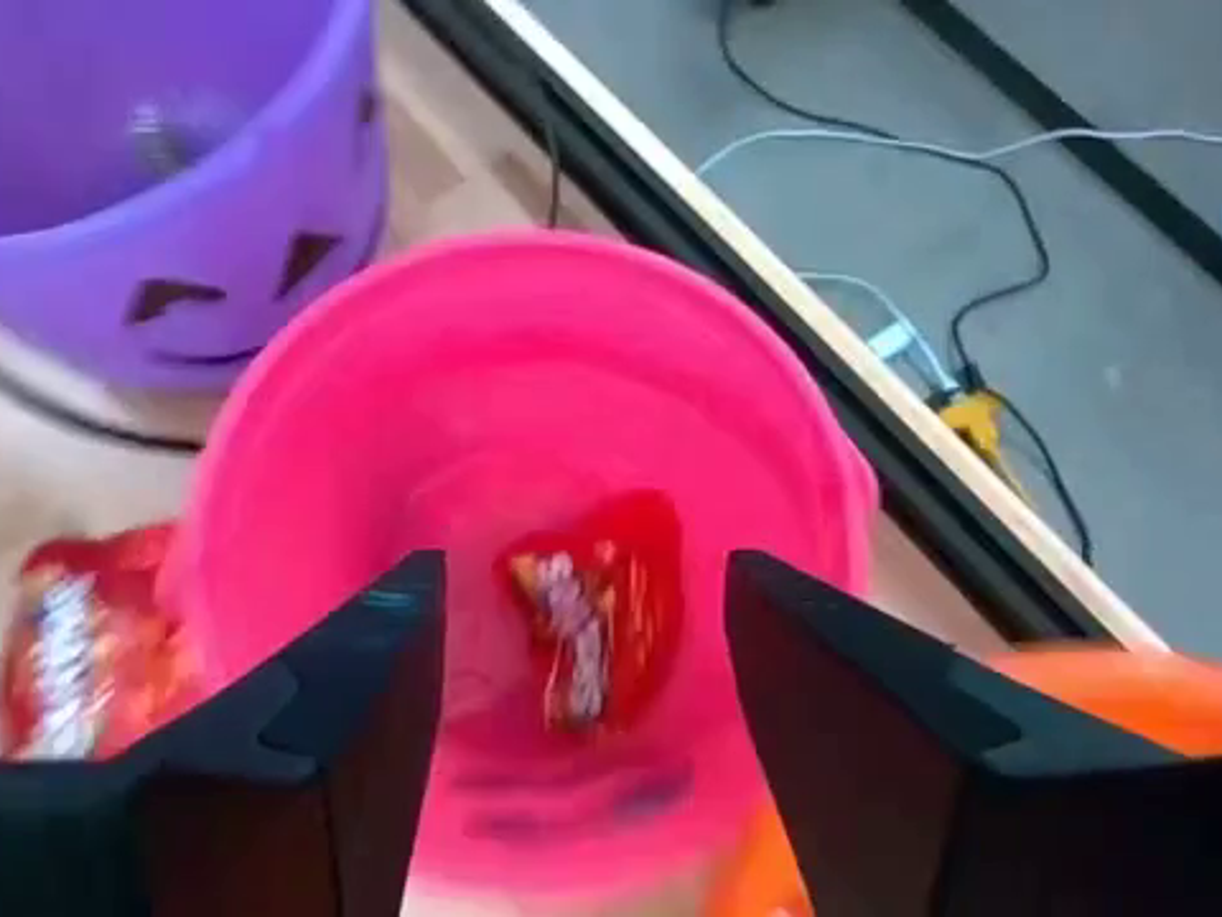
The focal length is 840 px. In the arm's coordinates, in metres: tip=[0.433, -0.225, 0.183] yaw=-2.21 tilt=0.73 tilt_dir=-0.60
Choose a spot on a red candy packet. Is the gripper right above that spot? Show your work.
Red candy packet: pixel (584, 610)
Going straight down, the gripper lands at: (582, 700)
Error right in the picture ≈ 0.001 m
Error up in the picture ≈ 0.028 m
Picture right, in the arm's axes = (cos(yaw), sin(yaw)) = (cos(-2.21), sin(-2.21)) = (-0.597, -0.803)
Picture up, in the arm's axes = (-sin(yaw), cos(yaw)) = (0.803, -0.597)
Move = error right * picture right + error up * picture up = 0.001 * (-0.597, -0.803) + 0.028 * (0.803, -0.597) = (0.022, -0.018) m
Target = tip + move = (0.433, -0.225) + (0.022, -0.018) = (0.455, -0.243) m
Length of the move = sqrt(0.022^2 + (-0.018)^2) = 0.028 m
Lined up (within 0.02 m)? 0.028 >= 0.02, so no
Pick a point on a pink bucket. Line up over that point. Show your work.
Pink bucket: pixel (510, 357)
Going straight down, the gripper lands at: (582, 700)
Error right in the picture ≈ -0.021 m
Error up in the picture ≈ 0.092 m
Picture right, in the arm's axes = (cos(yaw), sin(yaw)) = (cos(-2.21), sin(-2.21)) = (-0.597, -0.803)
Picture up, in the arm's axes = (-sin(yaw), cos(yaw)) = (0.803, -0.597)
Move = error right * picture right + error up * picture up = -0.021 * (-0.597, -0.803) + 0.092 * (0.803, -0.597) = (0.086, -0.038) m
Target = tip + move = (0.433, -0.225) + (0.086, -0.038) = (0.519, -0.263) m
Length of the move = sqrt(0.086^2 + (-0.038)^2) = 0.094 m
Already lined up (within 0.02 m)? 0.094 >= 0.02, so no
